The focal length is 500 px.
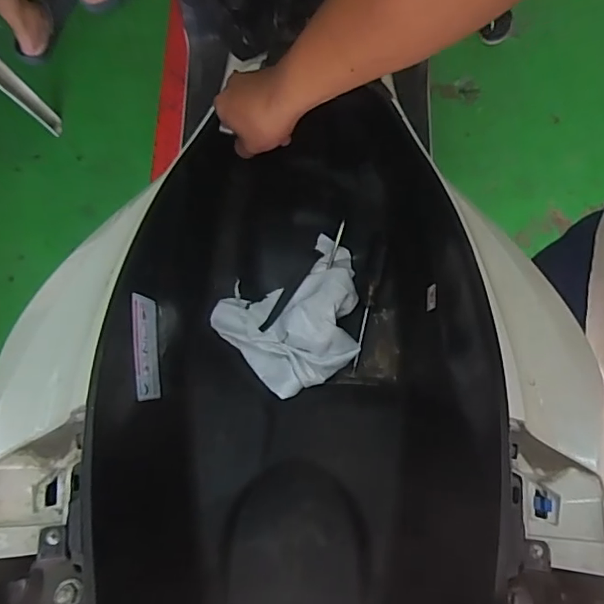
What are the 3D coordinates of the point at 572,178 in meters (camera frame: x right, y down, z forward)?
(0.727, -0.333, 1.334)

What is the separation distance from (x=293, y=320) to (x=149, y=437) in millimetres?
201

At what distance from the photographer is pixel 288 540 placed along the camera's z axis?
46.1 cm

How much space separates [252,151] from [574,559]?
44.9cm

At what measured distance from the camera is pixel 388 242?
0.65 meters

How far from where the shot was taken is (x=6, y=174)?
1.37 meters

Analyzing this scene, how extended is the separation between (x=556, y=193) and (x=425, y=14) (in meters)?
1.21

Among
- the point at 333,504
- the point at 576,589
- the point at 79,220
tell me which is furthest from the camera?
the point at 79,220

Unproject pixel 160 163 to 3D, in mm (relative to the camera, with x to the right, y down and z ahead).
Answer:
(-348, -343, 1224)

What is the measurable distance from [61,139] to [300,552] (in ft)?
4.36

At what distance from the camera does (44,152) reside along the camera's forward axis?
1352 mm

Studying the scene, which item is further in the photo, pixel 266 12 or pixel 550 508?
pixel 266 12

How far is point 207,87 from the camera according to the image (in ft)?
3.35

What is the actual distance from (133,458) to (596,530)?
0.41 metres

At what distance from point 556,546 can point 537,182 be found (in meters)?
1.25

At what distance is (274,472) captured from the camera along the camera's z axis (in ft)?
1.69

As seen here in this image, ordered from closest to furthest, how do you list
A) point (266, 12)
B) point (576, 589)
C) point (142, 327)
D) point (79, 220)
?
point (576, 589), point (142, 327), point (266, 12), point (79, 220)

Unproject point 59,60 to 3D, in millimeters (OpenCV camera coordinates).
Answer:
(-689, -685, 1408)

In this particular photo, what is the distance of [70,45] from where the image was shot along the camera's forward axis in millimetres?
1411

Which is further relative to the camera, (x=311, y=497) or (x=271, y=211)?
(x=271, y=211)

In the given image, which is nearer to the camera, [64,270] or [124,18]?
[64,270]

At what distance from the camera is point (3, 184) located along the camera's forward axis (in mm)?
1376

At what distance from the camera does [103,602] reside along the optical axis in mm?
399
